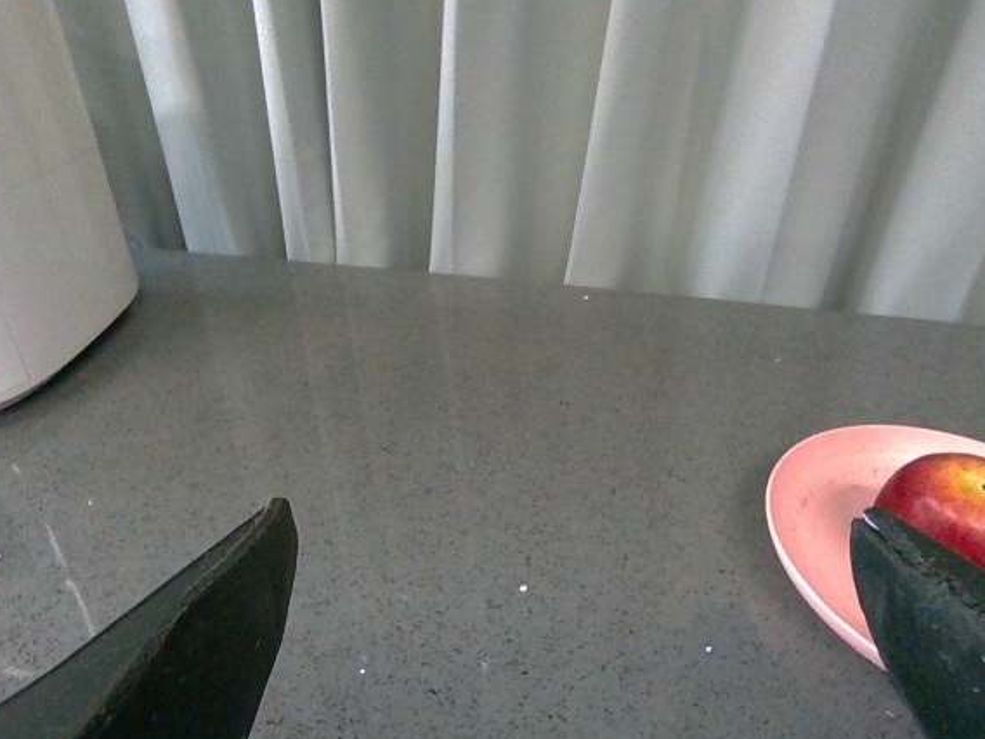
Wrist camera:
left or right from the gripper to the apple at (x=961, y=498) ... right
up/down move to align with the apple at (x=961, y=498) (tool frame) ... 0.164 m down
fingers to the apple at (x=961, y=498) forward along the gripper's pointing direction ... 0.205 m
